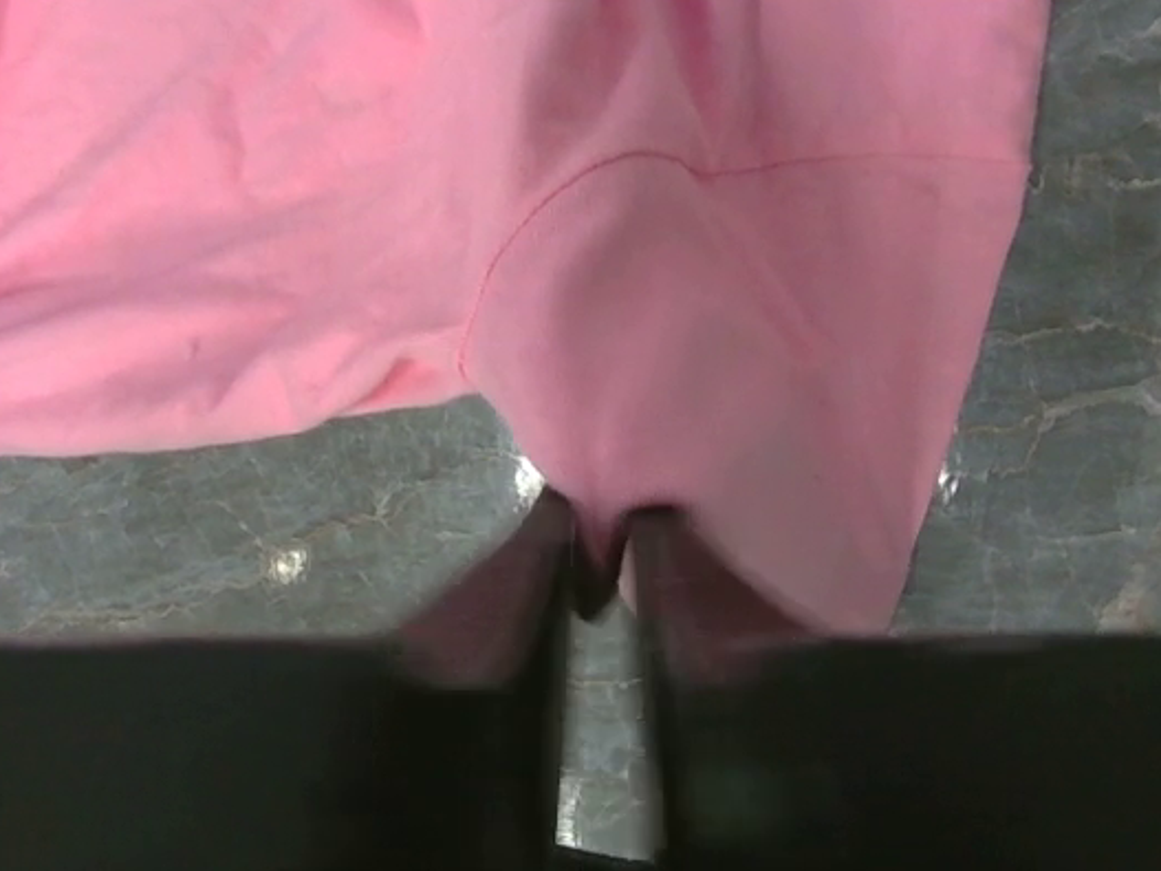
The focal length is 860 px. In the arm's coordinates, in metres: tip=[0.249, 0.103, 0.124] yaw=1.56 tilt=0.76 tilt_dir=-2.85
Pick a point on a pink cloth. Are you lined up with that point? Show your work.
Pink cloth: at (622, 133)
Going straight down, the gripper lands at: (709, 370)
Gap right in the picture ≈ -0.019 m
Gap up in the picture ≈ 0.066 m
Picture right, in the arm's axes = (cos(yaw), sin(yaw)) = (cos(1.56), sin(1.56)) = (0.011, 1.000)
Picture up, in the arm's axes = (-sin(yaw), cos(yaw)) = (-1.000, 0.011)
Move = gap right × picture right + gap up × picture up = -0.019 × (0.011, 1.000) + 0.066 × (-1.000, 0.011) = (-0.066, -0.018) m
New position = tip + move = (0.249, 0.103) + (-0.066, -0.018) = (0.183, 0.085) m
Distance to move = √((-0.066)² + (-0.018)²) = 0.068 m
Lined up (within 0.02 m)? 0.068 ≥ 0.02, so no
